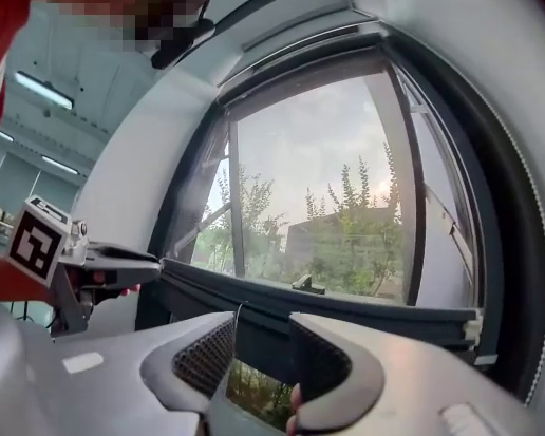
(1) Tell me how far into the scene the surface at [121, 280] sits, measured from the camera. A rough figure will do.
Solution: That's 0.14 meters.
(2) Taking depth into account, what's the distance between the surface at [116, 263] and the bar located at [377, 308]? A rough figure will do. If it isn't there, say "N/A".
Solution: That's roughly 0.30 meters.
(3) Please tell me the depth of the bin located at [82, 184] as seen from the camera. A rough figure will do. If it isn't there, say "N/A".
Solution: N/A
